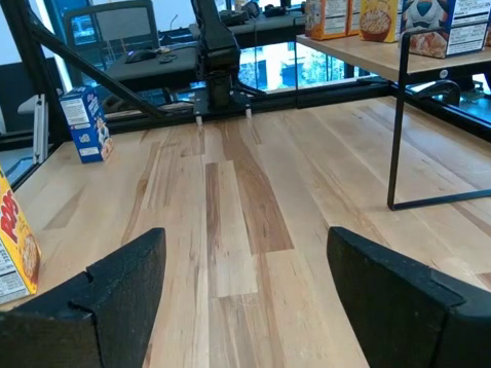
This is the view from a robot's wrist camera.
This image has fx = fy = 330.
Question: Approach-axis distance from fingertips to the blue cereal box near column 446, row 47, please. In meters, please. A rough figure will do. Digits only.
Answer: 0.25

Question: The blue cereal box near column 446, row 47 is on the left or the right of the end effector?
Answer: right

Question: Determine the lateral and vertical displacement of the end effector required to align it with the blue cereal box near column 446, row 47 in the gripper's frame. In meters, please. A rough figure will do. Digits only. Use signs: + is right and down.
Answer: (0.21, -0.07)

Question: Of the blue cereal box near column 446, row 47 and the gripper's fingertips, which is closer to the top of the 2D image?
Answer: the blue cereal box near column 446, row 47

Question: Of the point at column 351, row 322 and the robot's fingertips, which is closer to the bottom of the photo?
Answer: the point at column 351, row 322

